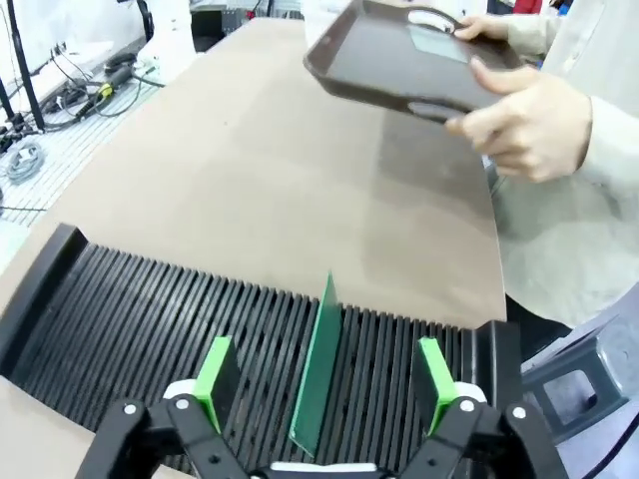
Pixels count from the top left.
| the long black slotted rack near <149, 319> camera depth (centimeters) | 29.5 |
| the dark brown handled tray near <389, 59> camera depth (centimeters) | 39.9 |
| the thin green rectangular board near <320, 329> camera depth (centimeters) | 23.9 |
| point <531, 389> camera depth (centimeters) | 110.5 |
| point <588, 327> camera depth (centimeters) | 127.6 |
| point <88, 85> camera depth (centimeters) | 86.6 |
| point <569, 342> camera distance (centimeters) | 122.8 |
